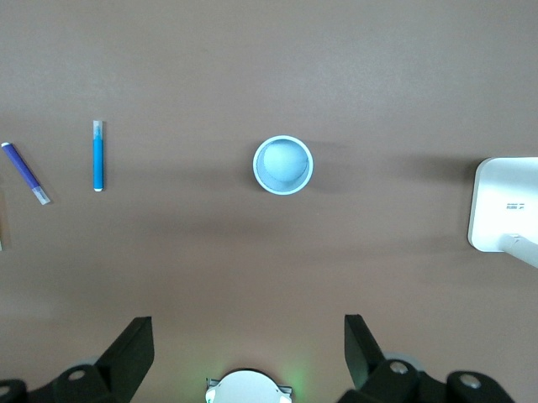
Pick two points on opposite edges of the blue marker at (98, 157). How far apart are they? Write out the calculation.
True size ~ 12.9 cm
Edge pixels: (98, 121), (98, 191)
Size in pixels = 191 - 121 = 70 px
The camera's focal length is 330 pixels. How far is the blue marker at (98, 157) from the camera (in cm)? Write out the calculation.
Depth = focal length * true size / size in pixels = 330 * 12.9 / 70 = 60.8 cm
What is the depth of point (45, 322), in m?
0.710
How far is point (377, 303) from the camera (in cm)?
63.6
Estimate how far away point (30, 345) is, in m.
0.728
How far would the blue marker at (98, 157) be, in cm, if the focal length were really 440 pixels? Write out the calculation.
Depth = focal length * true size / size in pixels = 440 * 12.9 / 70 = 81.1 cm
